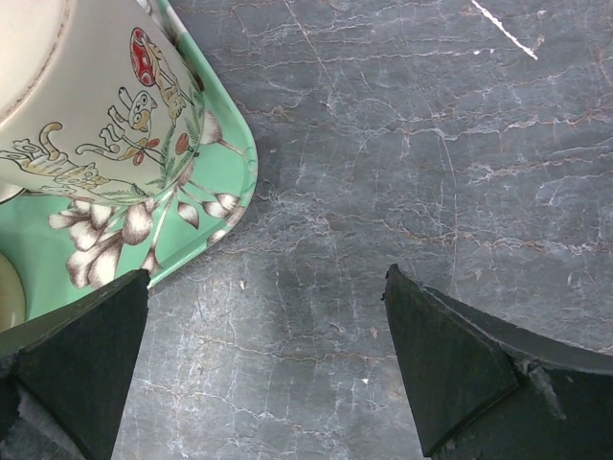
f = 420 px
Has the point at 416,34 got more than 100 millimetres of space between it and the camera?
Yep.
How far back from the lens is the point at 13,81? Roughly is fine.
About 121 millimetres.
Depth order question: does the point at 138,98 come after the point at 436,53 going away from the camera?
Nope.
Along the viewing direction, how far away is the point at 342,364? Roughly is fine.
Its depth is about 211 millimetres.
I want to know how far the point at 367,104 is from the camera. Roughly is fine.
Roughly 222 millimetres from the viewpoint.
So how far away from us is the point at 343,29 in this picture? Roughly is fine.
227 millimetres from the camera.
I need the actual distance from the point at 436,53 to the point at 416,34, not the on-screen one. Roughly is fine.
The distance is about 15 millimetres.
